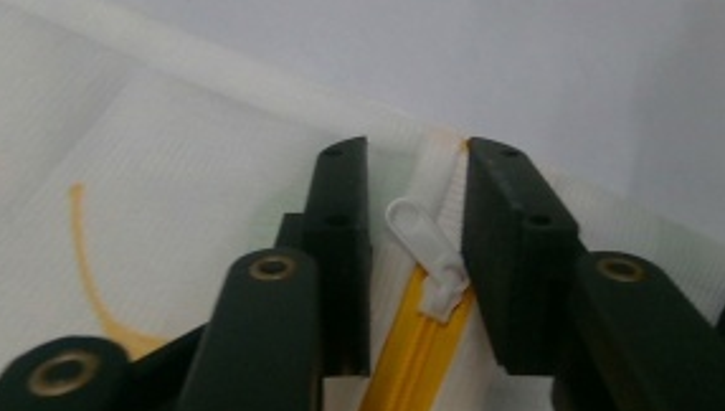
Question: Is it pixel (548, 227) or the orange zipper seen at (401, 379) that's farther from the camera?
Answer: orange zipper seen at (401, 379)

Question: Is the distance from the camera to pixel (198, 163) greater than the distance to pixel (673, 320)? Write 1 for yes and 0 for no.
Answer: 1

Question: Along the viewing direction, how far away is pixel (155, 199) in inches?
Answer: 4.2

Question: I'd like the distance from the camera to pixel (449, 153). Give it in inches.
Answer: 4.3

